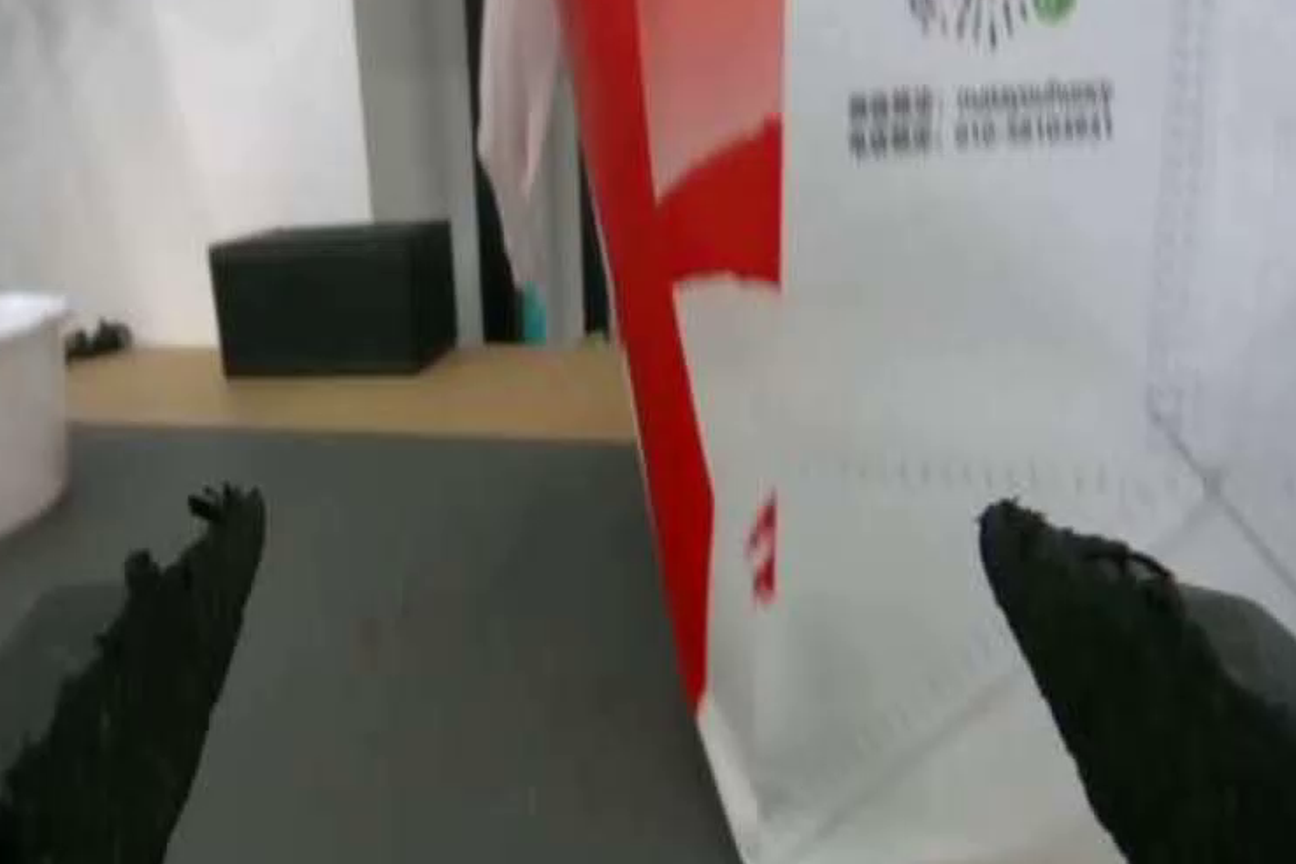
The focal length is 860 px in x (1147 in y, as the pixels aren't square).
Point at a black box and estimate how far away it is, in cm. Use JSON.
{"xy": [332, 297], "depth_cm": 78.5}
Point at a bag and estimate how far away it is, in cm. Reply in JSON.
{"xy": [994, 183], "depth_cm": 20.8}
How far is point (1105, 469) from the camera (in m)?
0.21
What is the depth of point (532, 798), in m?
0.32
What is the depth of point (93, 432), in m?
0.73
